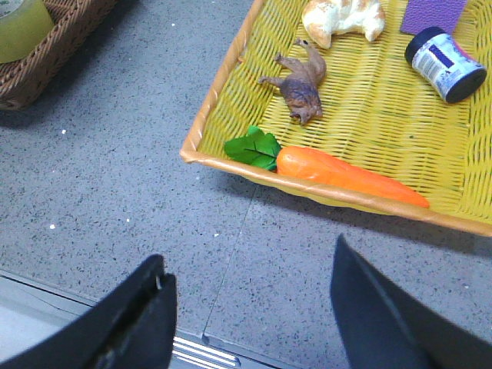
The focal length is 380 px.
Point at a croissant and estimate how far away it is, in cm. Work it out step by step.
Position in the image: (325, 17)
Edges: (303, 24), (383, 24)
Apparent span = 383 - 303 = 80 px
Physical span: about 9.5 cm
Distance = focal length * physical span / apparent span = 380 * 9.5 / 80 = 45.1 cm
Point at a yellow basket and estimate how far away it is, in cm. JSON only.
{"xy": [387, 123], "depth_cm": 40.6}
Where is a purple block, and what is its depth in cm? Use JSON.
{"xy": [424, 13], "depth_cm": 44.7}
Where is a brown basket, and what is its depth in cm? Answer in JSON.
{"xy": [24, 77], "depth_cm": 39.7}
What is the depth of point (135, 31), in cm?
52.3
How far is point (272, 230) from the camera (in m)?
0.35
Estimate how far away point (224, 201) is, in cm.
37.4
